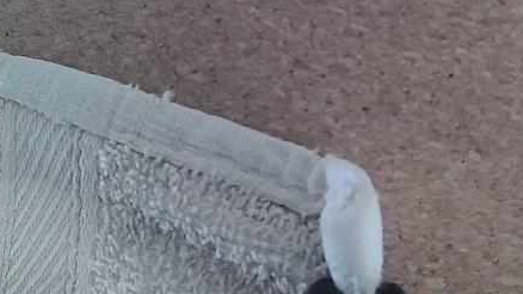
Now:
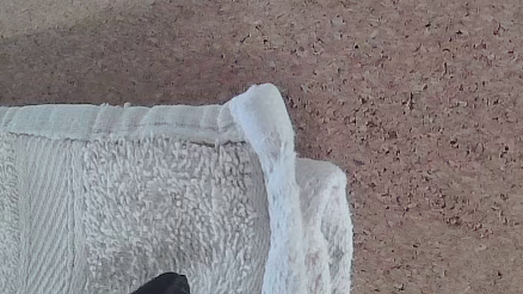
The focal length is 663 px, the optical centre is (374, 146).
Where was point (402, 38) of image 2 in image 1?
out of view
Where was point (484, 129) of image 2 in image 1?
out of view
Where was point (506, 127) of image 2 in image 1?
out of view
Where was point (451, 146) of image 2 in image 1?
out of view
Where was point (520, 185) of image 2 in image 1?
out of view
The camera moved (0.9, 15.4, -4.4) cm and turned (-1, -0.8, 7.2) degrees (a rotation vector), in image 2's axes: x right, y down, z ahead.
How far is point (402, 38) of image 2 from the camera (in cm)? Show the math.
Same point in image 1: out of view, so can't triangulate
Depth by eye ≈ 15.5 cm
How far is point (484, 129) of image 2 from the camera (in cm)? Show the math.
Same point in image 1: out of view, so can't triangulate
Depth by eye ≈ 15.4 cm
